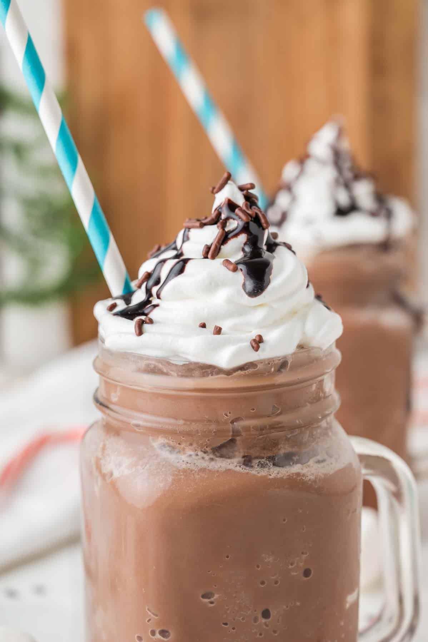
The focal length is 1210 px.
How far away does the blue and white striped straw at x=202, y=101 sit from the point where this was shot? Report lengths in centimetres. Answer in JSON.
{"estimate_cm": 48.2}
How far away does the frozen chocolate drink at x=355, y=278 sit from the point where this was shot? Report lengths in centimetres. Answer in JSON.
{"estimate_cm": 45.3}
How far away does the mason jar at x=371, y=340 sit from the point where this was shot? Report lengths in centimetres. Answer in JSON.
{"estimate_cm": 45.0}
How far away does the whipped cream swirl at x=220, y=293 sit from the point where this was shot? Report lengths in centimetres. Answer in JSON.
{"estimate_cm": 32.9}
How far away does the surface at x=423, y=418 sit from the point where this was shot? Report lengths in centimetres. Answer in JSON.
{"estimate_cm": 57.2}
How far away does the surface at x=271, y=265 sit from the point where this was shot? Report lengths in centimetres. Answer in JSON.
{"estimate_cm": 33.6}
